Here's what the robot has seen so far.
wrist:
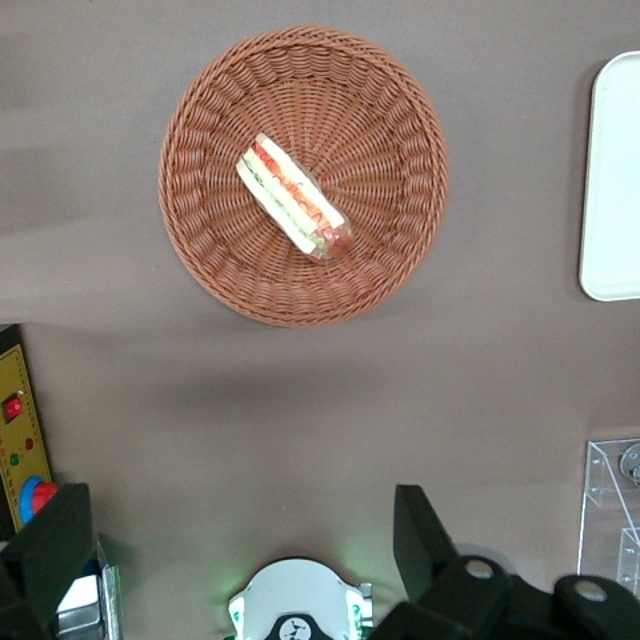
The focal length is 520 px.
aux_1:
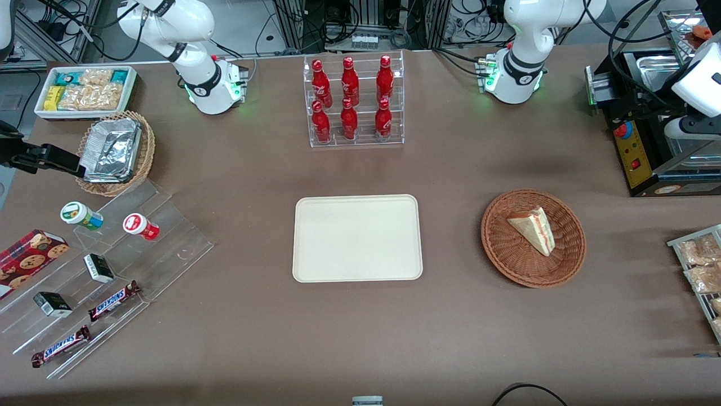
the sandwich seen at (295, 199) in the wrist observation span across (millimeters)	51
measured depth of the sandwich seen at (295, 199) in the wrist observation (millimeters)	484
